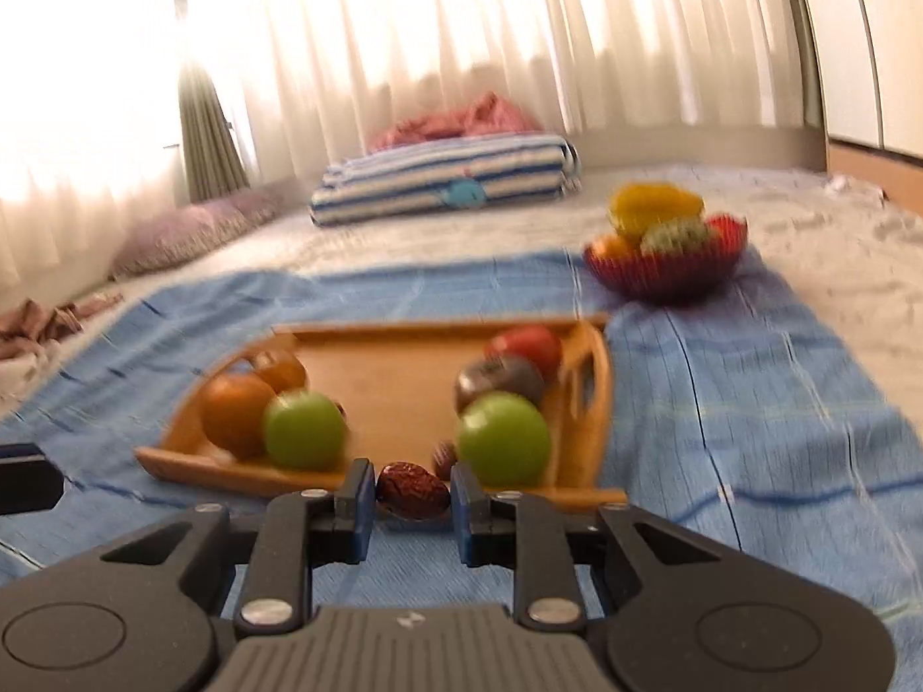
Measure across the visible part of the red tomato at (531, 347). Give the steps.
Physical size ≈ 5.6 cm
Edges: (498, 334), (561, 360)
Apparent size = √((561 − 498)² + (360 − 334)²) = 68 px
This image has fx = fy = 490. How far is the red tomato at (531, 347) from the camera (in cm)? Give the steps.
Depth = focal length × physical size ÷ apparent size = 490 × 5.6 ÷ 68 = 40.4 cm
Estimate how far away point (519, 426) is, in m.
0.276
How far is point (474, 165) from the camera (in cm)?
112.4
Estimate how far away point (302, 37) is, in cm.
156.9
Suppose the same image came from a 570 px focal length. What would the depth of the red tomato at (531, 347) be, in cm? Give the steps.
Depth = focal length × physical size ÷ apparent size = 570 × 5.6 ÷ 68 = 46.9 cm
